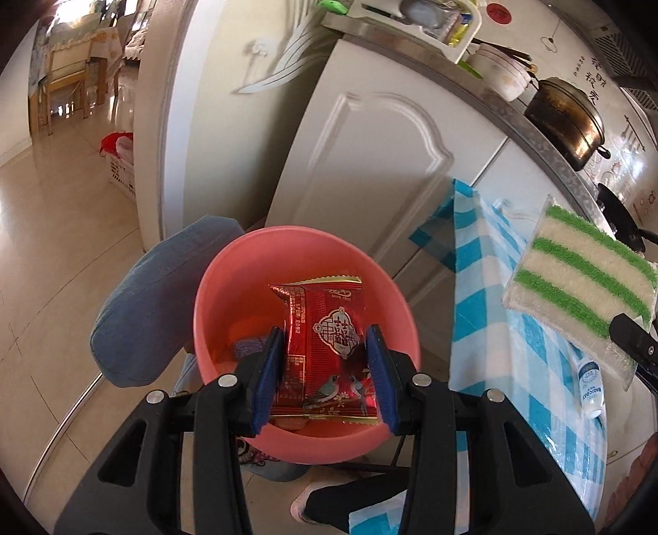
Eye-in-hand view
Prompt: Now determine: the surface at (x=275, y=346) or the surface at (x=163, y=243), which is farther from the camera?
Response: the surface at (x=163, y=243)

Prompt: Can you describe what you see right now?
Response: My gripper is holding a shiny packet over a round pink bin in a kitchen, with white cabinets, a pot on the counter and a blue-and-white checked cloth nearby.

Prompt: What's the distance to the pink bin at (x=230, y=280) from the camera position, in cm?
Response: 24.2 centimetres

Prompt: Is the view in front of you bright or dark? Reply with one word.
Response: Bright

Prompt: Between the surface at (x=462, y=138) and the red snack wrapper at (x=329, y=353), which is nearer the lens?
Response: the red snack wrapper at (x=329, y=353)

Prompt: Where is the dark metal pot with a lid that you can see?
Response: It is on the kitchen counter, above the white cabinets.

